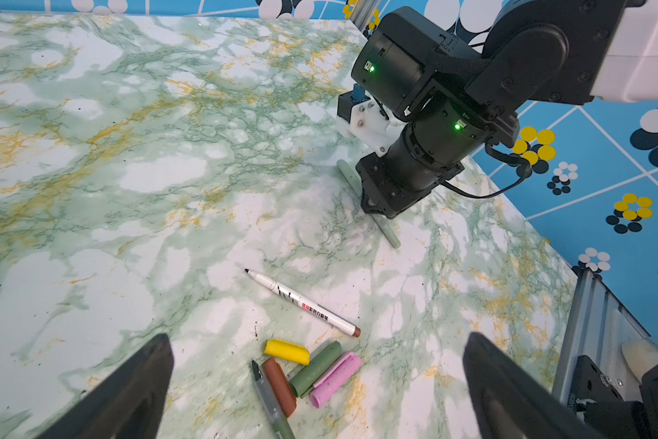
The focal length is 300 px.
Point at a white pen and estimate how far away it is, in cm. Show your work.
Position in the image: (303, 303)
Opposite edges: (246, 269), (360, 334)
Apparent size = √((360 - 246)² + (334 - 269)²) = 131 px
Real size ≈ 13.1 cm
Distance = focal length × real size / apparent size = 300 × 13.1 / 131 = 30.0 cm
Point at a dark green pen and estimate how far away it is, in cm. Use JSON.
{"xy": [277, 419], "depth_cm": 23.6}
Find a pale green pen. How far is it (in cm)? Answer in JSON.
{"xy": [390, 231], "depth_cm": 40.1}
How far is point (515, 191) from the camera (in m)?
0.635
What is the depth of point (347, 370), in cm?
27.6
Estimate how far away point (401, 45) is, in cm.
24.2
